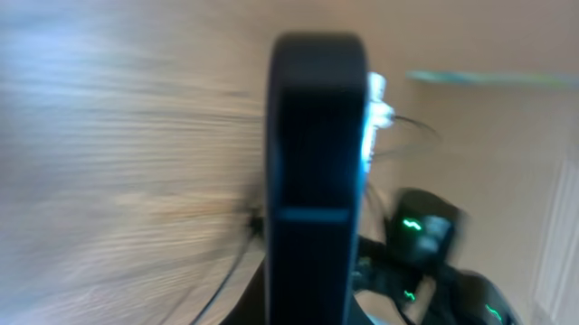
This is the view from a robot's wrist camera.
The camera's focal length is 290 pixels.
The estimated depth of pixel x=42, y=129 from the camera is 196 mm.
The camera sees pixel x=315, y=276 at a depth of 53 mm.
The distance from the camera to pixel x=63, y=86 is 201 mm.
From the viewpoint of this photo, pixel x=473, y=200 is 862 mm away.
From the camera's viewpoint, the closer of pixel x=140, y=297 and pixel x=18, y=27 is pixel x=18, y=27.
Measured from the camera, pixel x=507, y=49 is 659 mm away.
